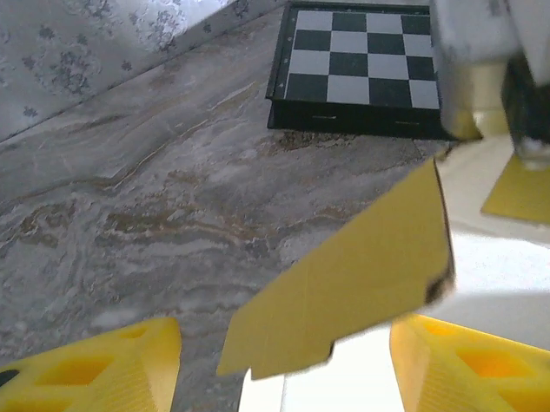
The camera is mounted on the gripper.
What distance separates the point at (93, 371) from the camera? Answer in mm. 72 mm
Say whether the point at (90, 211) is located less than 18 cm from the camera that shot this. no
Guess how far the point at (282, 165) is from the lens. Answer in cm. 33.4 cm
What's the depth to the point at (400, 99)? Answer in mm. 322 mm
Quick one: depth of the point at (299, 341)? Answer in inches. 3.6 in
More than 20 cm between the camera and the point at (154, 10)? yes
